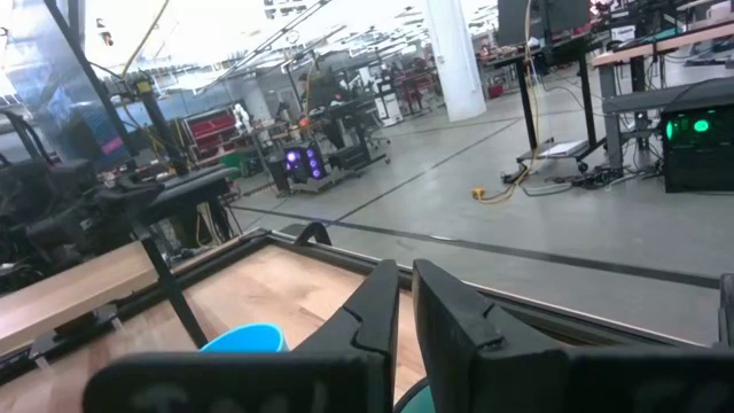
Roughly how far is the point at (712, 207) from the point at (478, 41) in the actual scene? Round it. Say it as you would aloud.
fifteen feet
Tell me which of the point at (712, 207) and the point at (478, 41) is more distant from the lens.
the point at (478, 41)
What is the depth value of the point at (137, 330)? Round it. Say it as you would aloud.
two feet
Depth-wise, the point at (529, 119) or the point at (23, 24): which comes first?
the point at (23, 24)
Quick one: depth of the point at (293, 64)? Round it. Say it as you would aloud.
sixteen feet
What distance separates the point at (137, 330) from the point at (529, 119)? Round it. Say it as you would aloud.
eleven feet
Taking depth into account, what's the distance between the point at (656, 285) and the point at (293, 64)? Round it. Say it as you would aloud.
fifteen feet
